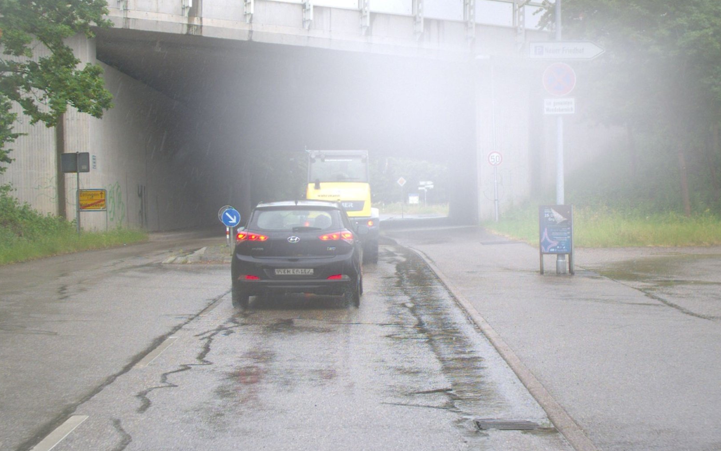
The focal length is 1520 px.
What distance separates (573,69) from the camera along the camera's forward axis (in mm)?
27531

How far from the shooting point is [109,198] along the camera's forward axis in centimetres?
4985

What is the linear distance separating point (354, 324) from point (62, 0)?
83.2ft

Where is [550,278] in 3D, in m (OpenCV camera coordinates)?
(3.44, 0.95, 27.58)

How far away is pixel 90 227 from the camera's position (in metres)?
49.9

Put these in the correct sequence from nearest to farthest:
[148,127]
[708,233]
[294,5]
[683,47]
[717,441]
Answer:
[717,441]
[708,233]
[683,47]
[294,5]
[148,127]

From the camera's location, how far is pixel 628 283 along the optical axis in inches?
988

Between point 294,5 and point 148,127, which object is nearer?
point 294,5

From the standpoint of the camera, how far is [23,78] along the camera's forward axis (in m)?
43.1

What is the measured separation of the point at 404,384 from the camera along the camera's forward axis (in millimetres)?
12379

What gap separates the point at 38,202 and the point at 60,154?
187cm

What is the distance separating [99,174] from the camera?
53.6 m

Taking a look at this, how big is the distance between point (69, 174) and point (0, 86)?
1559 cm

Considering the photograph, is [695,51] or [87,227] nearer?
[695,51]

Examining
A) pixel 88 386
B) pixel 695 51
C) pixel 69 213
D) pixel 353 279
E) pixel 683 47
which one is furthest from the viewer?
pixel 69 213

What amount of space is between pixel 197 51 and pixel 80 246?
1648 centimetres

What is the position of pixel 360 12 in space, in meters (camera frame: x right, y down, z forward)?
(0.01, -8.10, 58.24)

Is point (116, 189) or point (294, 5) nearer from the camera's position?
point (116, 189)

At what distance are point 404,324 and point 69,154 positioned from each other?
3694cm

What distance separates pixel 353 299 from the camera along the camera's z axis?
19.7 metres

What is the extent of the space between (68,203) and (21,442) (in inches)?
1754

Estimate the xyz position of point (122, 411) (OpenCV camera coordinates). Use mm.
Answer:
(-1660, 1288, 10562)

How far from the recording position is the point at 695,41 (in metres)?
45.1
